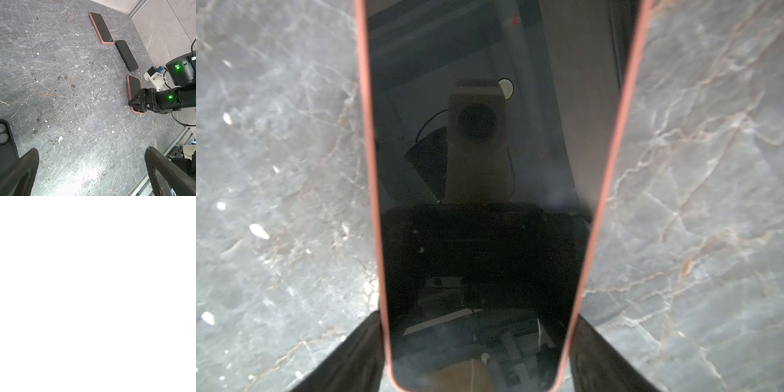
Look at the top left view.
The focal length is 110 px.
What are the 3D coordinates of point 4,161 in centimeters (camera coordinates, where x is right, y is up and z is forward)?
(-16.5, -10.5, 19.0)

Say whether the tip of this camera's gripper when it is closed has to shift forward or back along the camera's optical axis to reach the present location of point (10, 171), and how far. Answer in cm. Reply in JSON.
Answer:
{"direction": "back", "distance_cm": 3.1}

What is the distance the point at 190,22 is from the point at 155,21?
0.182 m

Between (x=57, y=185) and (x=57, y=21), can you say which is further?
(x=57, y=21)

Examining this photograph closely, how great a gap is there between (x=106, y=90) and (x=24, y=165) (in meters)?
0.325

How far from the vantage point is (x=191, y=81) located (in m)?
0.269

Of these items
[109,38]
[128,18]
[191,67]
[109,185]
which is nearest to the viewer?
[191,67]

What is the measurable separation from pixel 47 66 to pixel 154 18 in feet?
2.346

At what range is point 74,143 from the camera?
26.8 cm

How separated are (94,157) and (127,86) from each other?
0.282 metres

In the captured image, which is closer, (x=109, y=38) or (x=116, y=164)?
(x=116, y=164)

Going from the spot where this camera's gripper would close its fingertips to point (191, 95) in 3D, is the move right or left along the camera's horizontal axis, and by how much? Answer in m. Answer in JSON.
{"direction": "right", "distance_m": 0.235}

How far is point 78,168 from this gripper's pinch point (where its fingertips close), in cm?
19.3

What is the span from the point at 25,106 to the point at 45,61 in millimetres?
127

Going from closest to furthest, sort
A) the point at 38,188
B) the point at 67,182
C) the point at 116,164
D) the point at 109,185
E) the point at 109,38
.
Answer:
the point at 38,188 < the point at 67,182 < the point at 109,185 < the point at 116,164 < the point at 109,38

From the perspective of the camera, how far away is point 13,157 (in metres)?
0.197

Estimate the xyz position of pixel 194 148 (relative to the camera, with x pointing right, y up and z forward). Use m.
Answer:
(0.398, -0.195, 0.482)

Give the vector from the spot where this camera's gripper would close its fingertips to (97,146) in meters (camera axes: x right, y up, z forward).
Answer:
(0.002, -0.074, 0.202)

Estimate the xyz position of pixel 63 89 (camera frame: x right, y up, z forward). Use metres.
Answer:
(-0.094, 0.022, 0.295)

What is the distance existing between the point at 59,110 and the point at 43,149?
8.6 centimetres

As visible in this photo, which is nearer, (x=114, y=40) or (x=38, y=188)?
(x=38, y=188)

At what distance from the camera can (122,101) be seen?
408mm

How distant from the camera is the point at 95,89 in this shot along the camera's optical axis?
35.7cm

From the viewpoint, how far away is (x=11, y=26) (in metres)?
0.269

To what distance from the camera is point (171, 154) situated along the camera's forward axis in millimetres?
457

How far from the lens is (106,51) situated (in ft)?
1.488

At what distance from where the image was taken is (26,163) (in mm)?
78
